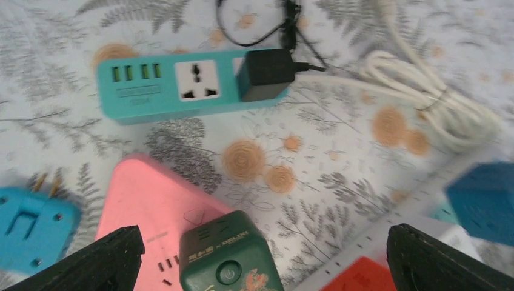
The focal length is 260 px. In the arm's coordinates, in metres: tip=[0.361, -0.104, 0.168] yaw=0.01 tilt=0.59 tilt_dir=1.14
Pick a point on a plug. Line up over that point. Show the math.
Plug: pixel (265, 77)
Where the gripper would land: (221, 201)
Error right in the image ≈ 0.025 m
Error up in the image ≈ 0.090 m
Image right, in the arm's axes = (cos(yaw), sin(yaw)) = (cos(0.01), sin(0.01)) = (1.000, 0.010)
Image up, in the arm's axes = (-sin(yaw), cos(yaw)) = (-0.010, 1.000)
Move = error right × image right + error up × image up = 0.025 × (1.000, 0.010) + 0.090 × (-0.010, 1.000) = (0.024, 0.090) m
Goal = tip + move = (0.361, -0.104) + (0.024, 0.090) = (0.385, -0.014) m
Length of the move = √(0.024² + 0.090²) = 0.093 m
Lined up before the move (within 0.02 m)? 0.093 ≥ 0.02, so no
